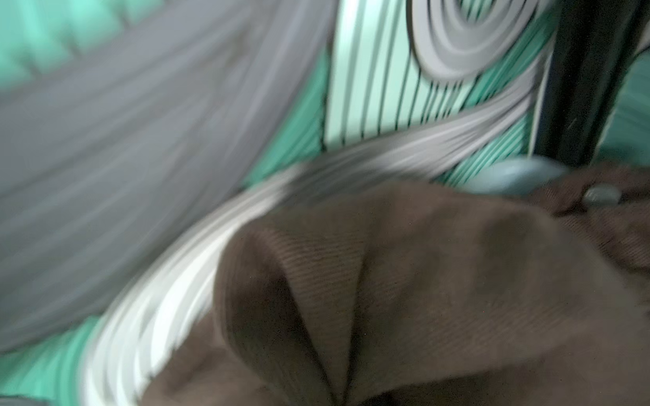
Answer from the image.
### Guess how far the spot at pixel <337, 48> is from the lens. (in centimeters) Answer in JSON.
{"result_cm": 11.7}

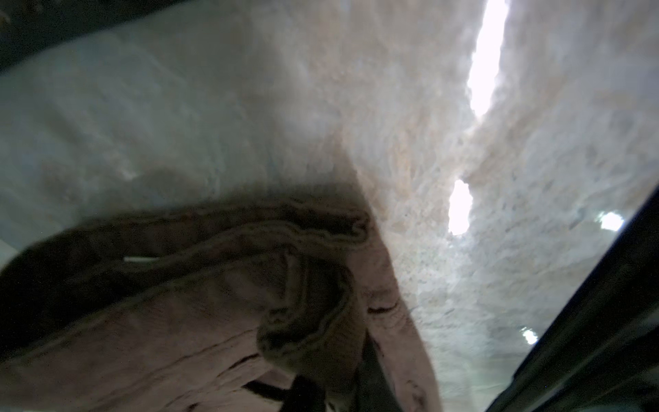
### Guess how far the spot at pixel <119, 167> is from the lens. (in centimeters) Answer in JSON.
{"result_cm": 7.5}

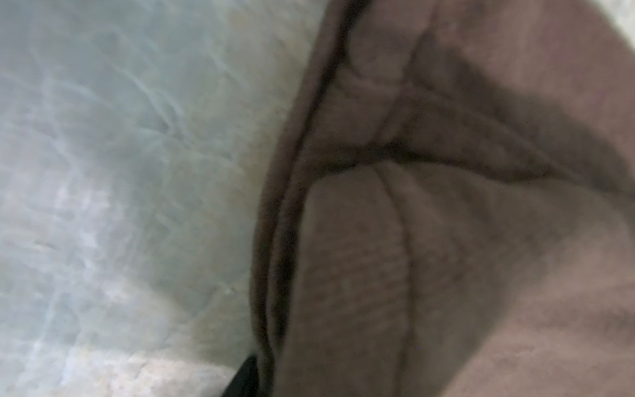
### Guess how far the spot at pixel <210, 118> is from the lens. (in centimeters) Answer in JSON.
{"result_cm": 6.0}

